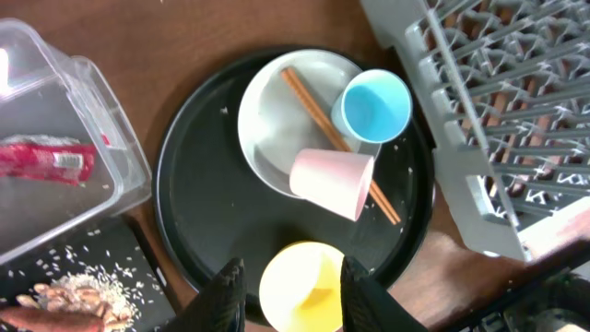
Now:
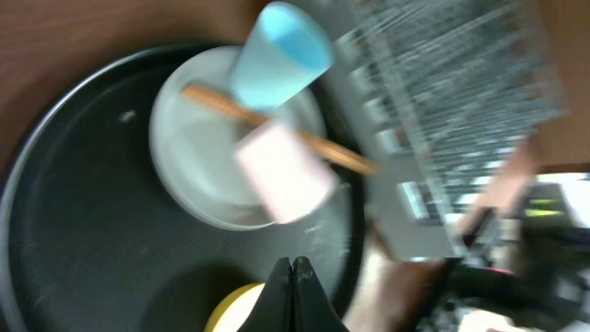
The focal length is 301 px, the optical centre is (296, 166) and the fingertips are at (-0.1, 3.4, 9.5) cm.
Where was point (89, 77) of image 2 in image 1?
[200, 86]
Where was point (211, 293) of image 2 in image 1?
[279, 239]
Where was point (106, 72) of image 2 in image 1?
[210, 82]
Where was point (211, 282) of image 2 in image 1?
[279, 232]
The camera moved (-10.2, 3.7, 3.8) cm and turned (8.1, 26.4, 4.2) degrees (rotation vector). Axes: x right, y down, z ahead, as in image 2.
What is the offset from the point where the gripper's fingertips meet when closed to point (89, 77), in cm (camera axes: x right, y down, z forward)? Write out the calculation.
Same point in image 1: (200, 86)
Lens distortion: small
Corrected for the turn = (200, 86) rotated by (-8.1, -26.4, -4.2) degrees = (5, 128)
Disparity in x = 5 - 89 = -84 px
Pixels from centre = 5 - 296 = -291 px
Depth = (focal length * move right - pixels from centre * move ahead) / disparity = (301 * (-10.2) - (-291) * 3.8) / (-84) = (-3070.2 - (-1105.8)) / (-84) = -1964.4 / (-84) = 23.4 cm
Right of the camera ≈ -16.3 cm
Down from the camera ≈ -7.1 cm
Offset = (right, down, depth) - fingertips = (-16.3, -7.1, 23.4) - (-0.1, 3.4, 9.5) = (-16.2, -10.5, 13.9) cm
If I closed now, would that point be between the fingertips? no
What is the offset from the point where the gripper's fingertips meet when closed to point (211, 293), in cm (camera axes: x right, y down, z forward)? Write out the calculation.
Same point in image 1: (279, 239)
Lens distortion: small
Corrected for the turn = (279, 239) rotated by (-8.1, -26.4, -4.2) degrees = (128, 309)
Disparity in x = 128 - 211 = -83 px
Pixels from centre = 128 - 296 = -168 px
Depth = (focal length * move right - pixels from centre * move ahead) / disparity = (301 * (-10.2) - (-168) * 3.8) / (-83) = (-3070.2 - (-638.4)) / (-83) = -2431.8 / (-83) = 29.3 cm
Right of the camera = (x - centre x) * depth / focal length = (211 - 296) * 29.3 / 301 = -8.3 cm
Down from the camera = (y - centre y) * depth / focal length = (293 - 166) * 29.3 / 301 = 12.4 cm
Offset = (right, down, depth) - fingertips = (-8.3, 12.4, 29.3) - (-0.1, 3.4, 9.5) = (-8.2, 9.0, 19.8) cm
If I closed now, would that point be between the fingertips? no
